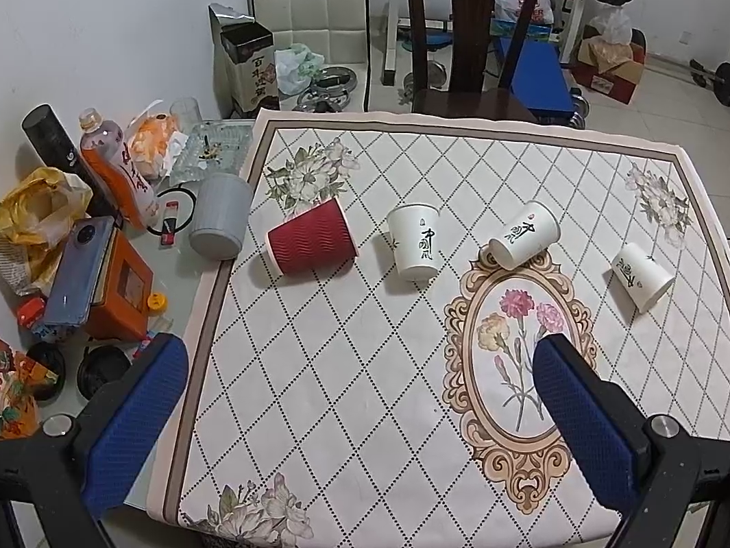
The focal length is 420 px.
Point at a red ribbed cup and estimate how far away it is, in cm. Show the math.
Pixel: (310, 241)
Endpoints: (269, 257), (347, 226)
Size in the image = √((347 − 269)² + (257 − 226)²) = 84 px
Actual size ≈ 10.8 cm
Depth = focal length × actual size ÷ size in the image = 420 × 10.8 ÷ 84 = 54.0 cm
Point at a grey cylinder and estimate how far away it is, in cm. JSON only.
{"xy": [219, 222], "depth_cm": 55.4}
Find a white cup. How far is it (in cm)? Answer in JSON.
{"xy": [534, 228], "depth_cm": 53.8}
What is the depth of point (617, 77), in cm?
188.9
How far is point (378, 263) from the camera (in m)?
0.586
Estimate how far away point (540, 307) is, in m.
0.532
